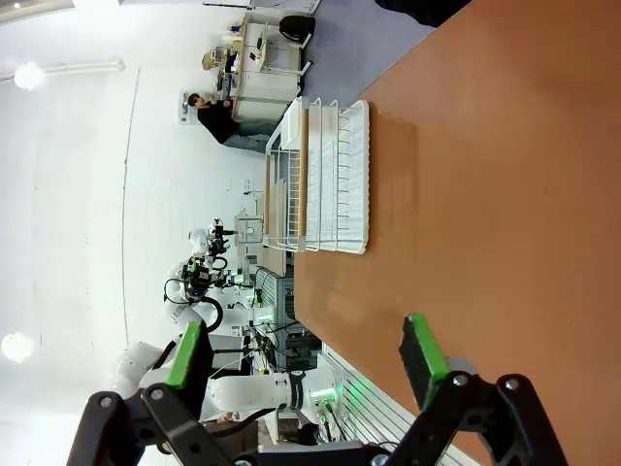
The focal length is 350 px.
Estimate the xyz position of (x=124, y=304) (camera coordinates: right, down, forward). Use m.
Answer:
(-2.599, 0.902, 4.387)

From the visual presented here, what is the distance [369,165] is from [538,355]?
1.600ft

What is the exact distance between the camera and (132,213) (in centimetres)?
447.4

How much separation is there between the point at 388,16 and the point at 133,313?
468.7 centimetres

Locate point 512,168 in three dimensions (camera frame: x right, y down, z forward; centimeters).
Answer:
(22.1, -7.8, 33.8)

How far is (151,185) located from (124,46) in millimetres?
2104

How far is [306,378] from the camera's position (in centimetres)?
104.3

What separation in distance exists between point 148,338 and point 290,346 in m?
3.202

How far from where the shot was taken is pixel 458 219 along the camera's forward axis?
0.430 m

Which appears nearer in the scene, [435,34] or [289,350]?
[435,34]

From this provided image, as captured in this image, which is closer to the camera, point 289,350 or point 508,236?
point 508,236

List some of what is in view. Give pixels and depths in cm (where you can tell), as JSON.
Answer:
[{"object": "table", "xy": [505, 194], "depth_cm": 34.9}, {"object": "rack", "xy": [325, 179]}]

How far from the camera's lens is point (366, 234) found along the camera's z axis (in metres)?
0.669

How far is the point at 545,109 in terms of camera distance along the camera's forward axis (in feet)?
0.935

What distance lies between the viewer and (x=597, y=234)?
23.6 centimetres

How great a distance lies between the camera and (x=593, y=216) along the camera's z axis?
0.240m

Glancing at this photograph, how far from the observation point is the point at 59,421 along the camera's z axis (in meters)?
3.761

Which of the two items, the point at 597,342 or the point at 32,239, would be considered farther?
the point at 32,239
